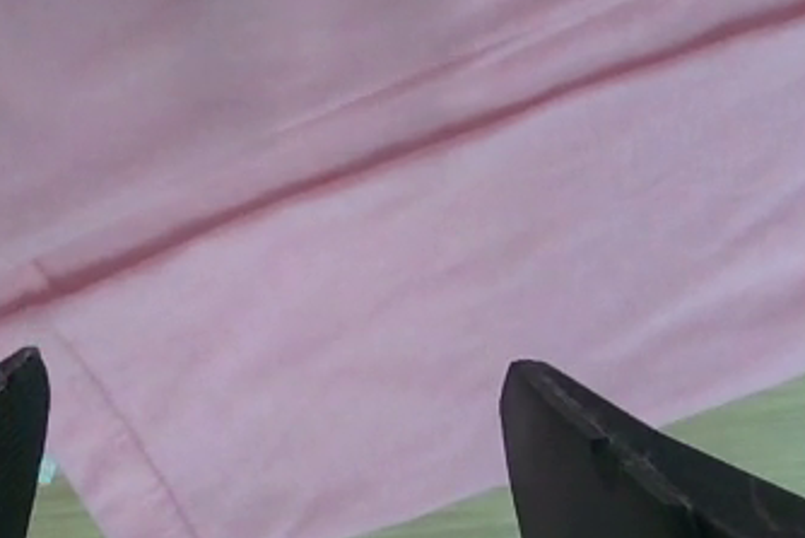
[INFO] jaw tips to the pink cloth at (314, 47) forward along the gripper's pointing direction (cm): 8.8
[INFO] end effector lateral offset to the pink cloth at (314, 47) (cm; count left as positive): -0.6
